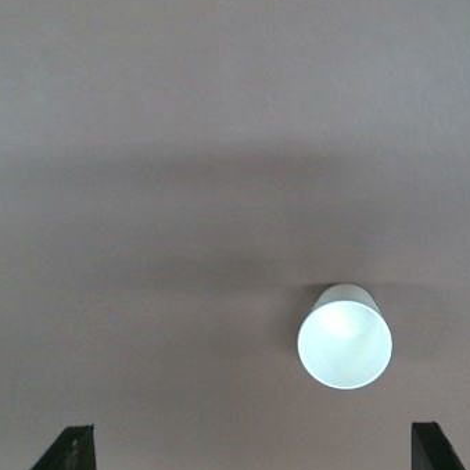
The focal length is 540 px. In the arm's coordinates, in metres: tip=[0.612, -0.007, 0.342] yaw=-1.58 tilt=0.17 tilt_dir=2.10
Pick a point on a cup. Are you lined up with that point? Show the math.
Cup: at (355, 362)
Where the gripper would land: (326, 227)
Gap right in the image ~ 0.029 m
Gap up in the image ~ -0.103 m
Image right, in the arm's axes = (cos(yaw), sin(yaw)) = (cos(-1.58), sin(-1.58)) = (-0.009, -1.000)
Image up, in the arm's axes = (-sin(yaw), cos(yaw)) = (1.000, -0.009)
Move = gap right * image right + gap up * image up = 0.029 * (-0.009, -1.000) + (-0.103) * (1.000, -0.009) = (-0.103, -0.028) m
Goal = tip + move = (0.612, -0.007) + (-0.103, -0.028) = (0.509, -0.035) m
Length of the move = sqrt((-0.103)**2 + (-0.028)**2) = 0.107 m
Lined up (within 0.02 m)? 0.107 >= 0.02, so no
